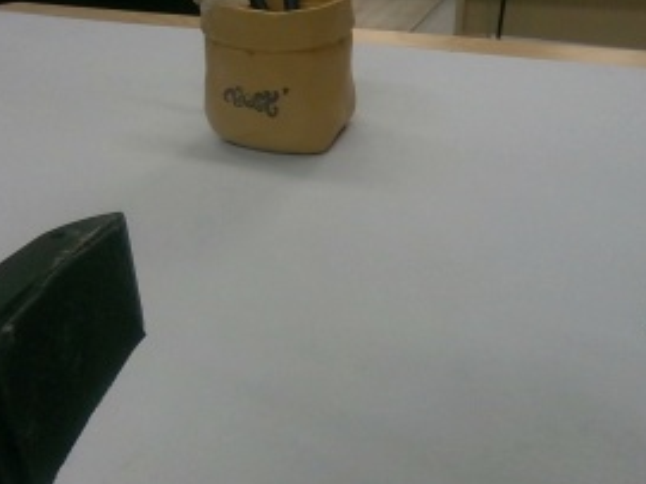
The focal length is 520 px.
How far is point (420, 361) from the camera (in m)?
0.175
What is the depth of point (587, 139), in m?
0.290
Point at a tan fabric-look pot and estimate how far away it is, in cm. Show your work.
Position in the image: (280, 96)
Edges: (207, 66), (350, 62)
Span in the image = √((350 - 207)² + (66 - 62)²) = 143 px
Actual span ≈ 7.5 cm
Depth = focal length × actual span / span in the image = 520 × 7.5 / 143 = 27.3 cm
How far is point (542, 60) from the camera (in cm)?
38.7
